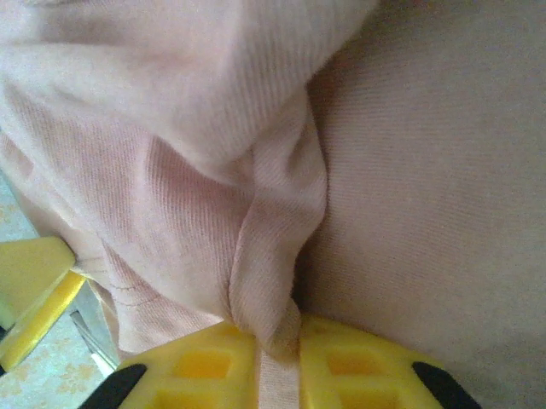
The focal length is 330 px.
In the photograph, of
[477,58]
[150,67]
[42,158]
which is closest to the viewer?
[477,58]

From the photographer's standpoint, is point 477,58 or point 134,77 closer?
point 477,58

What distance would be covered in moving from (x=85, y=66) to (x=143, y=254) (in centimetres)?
4.5

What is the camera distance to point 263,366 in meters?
0.09

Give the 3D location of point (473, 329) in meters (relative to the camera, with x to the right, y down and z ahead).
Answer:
(0.037, 0.024, 0.062)

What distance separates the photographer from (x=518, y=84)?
4.3 cm

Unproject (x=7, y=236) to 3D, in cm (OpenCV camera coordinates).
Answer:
(-34.7, 4.5, 42.5)

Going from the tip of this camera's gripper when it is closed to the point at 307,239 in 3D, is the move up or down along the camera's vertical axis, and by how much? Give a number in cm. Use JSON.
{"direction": "up", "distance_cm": 2.6}

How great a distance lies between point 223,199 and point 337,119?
0.094ft

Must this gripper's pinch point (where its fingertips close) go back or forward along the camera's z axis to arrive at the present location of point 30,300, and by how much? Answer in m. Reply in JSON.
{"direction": "forward", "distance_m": 0.041}

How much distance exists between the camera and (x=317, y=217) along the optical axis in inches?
2.86

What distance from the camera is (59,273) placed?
150 mm

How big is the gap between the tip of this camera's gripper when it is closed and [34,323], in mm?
149

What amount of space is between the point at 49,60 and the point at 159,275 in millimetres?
58

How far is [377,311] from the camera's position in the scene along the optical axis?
3.02 inches

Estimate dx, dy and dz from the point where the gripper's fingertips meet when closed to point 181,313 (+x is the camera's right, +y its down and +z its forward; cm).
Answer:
(-3.3, 0.3, 2.0)

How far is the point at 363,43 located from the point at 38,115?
0.286 feet

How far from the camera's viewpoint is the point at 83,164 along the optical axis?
0.09 m

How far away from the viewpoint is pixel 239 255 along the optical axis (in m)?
0.07

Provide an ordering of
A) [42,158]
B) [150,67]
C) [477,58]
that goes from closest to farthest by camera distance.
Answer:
[477,58], [150,67], [42,158]

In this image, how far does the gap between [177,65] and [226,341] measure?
0.190 ft

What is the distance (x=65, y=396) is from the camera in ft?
1.66

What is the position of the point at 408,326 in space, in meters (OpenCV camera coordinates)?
(0.029, 0.027, 0.073)

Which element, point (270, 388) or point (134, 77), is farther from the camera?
point (270, 388)

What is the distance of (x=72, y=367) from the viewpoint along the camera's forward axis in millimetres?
509

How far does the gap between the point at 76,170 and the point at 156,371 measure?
5.7cm
